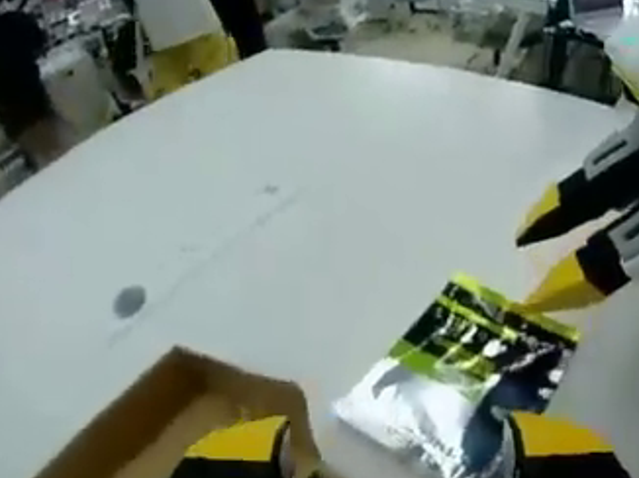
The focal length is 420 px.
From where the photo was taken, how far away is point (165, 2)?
1.596 metres

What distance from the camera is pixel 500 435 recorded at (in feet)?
0.744

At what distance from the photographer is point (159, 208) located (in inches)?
20.26

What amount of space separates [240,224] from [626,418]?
1.340 ft

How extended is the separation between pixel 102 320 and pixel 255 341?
179mm

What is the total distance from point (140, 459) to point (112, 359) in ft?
0.403

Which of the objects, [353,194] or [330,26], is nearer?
[353,194]

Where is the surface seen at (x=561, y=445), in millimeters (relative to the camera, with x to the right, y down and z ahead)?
(57, 52, 80)

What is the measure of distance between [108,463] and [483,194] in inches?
16.95

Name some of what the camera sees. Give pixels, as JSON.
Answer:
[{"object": "round cable grommet", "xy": [130, 300]}]

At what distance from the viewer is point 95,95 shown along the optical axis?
8.054ft

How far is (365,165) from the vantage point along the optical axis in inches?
19.83

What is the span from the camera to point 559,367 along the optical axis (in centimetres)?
25.2

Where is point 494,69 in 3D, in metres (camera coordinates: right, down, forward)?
(1.062, -1.077, 2.272)

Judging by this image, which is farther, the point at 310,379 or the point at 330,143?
the point at 330,143

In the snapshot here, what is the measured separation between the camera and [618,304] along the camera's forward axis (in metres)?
0.277

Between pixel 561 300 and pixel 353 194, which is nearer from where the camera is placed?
pixel 561 300

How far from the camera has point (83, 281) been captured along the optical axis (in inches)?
17.03
